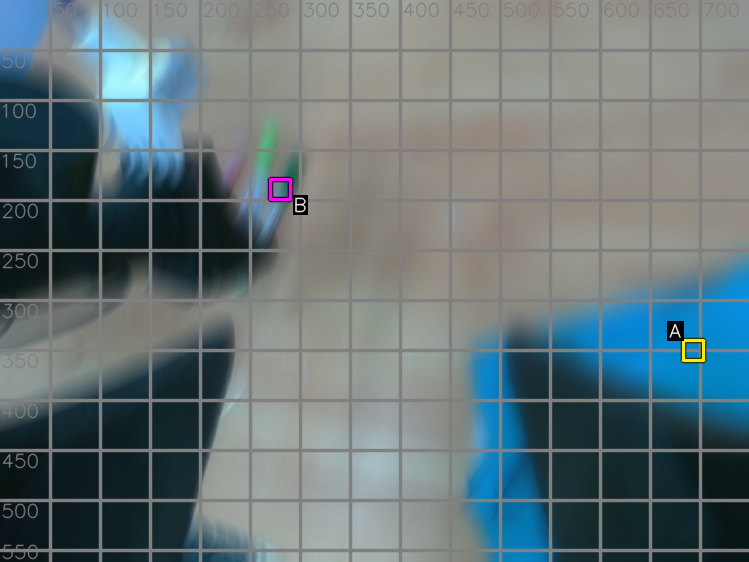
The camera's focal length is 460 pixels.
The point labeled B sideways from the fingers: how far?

left 84 mm

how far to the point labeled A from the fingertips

229 mm

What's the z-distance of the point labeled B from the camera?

452 mm

